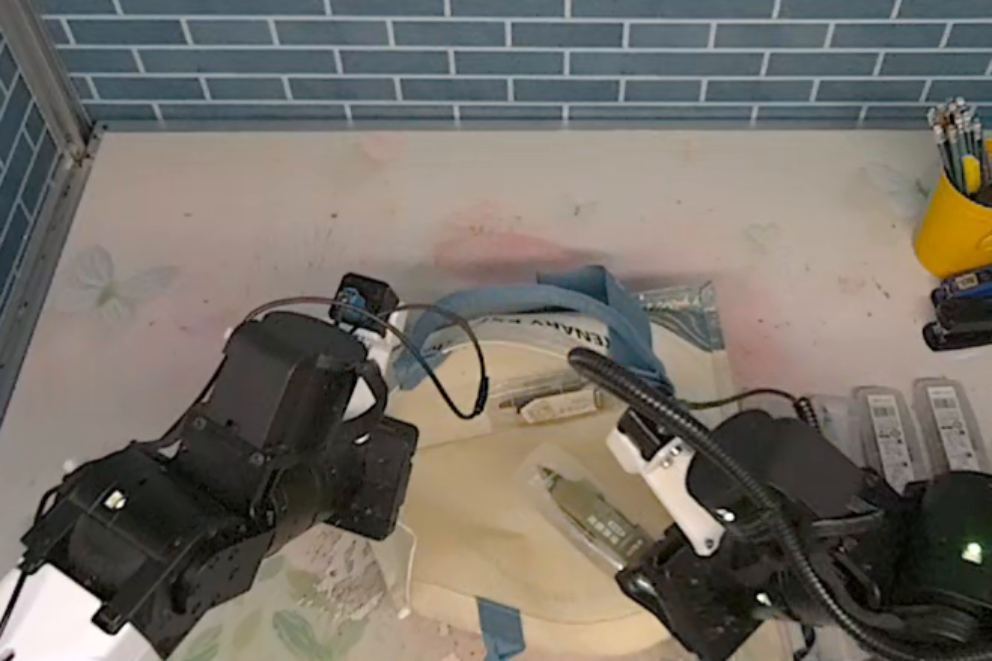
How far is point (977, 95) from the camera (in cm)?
126.3
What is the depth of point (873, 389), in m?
1.015
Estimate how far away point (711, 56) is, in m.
1.212
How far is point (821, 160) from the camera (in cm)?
123.8
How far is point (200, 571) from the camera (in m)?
0.488
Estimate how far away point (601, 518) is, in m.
0.738
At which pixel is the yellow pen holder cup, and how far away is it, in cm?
(958, 235), 104.6 cm
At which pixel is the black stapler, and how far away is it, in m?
(961, 321), 1.048 m
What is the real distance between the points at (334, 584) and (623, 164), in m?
0.549
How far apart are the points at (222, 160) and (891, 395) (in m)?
0.746
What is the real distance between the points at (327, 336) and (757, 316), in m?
0.591
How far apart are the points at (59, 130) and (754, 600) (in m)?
0.982
